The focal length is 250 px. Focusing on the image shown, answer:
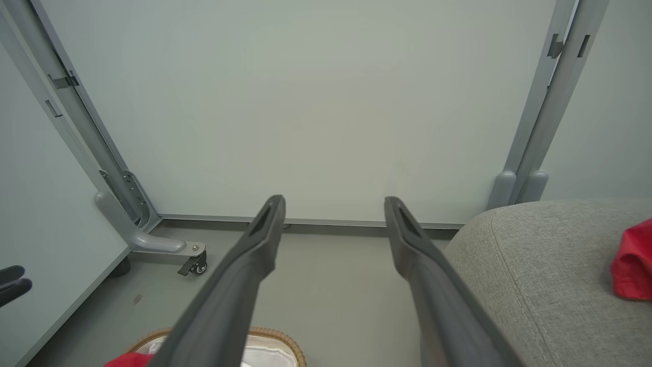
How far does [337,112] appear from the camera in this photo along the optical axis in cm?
51.7

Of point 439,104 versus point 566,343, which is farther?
point 439,104

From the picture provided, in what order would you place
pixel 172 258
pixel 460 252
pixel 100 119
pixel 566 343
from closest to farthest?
pixel 566 343 → pixel 460 252 → pixel 100 119 → pixel 172 258

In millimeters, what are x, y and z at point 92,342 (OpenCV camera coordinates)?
(-526, 362, 532)

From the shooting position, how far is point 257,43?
0.461m

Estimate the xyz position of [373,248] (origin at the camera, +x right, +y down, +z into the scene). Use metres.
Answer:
(0.130, 0.183, 0.685)

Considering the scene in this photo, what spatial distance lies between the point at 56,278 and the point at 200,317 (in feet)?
2.305

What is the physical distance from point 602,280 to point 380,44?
426mm

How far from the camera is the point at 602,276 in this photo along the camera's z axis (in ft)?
0.641

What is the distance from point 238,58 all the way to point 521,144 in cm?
59.3

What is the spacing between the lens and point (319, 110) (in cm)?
51.9

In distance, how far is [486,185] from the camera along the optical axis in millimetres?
562

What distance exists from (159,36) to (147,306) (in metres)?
0.617

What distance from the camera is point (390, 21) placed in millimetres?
416

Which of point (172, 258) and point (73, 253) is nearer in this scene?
point (73, 253)

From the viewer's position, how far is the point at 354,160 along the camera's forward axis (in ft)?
1.881

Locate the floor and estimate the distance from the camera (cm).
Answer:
[331,290], 59.1 cm

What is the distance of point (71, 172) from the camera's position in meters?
0.517
